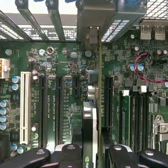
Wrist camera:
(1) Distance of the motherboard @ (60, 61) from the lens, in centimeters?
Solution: 22.8 centimeters, roughly.
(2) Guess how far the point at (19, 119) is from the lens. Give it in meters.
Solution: The camera is 0.226 meters from the point at (19, 119).
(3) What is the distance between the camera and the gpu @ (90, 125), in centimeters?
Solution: 13.9 centimeters.
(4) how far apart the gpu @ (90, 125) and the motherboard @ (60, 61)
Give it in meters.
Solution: Roughly 0.113 meters in a straight line.
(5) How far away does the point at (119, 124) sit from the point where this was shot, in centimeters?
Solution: 23.3 centimeters, roughly.
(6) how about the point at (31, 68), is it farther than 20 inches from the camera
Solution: no
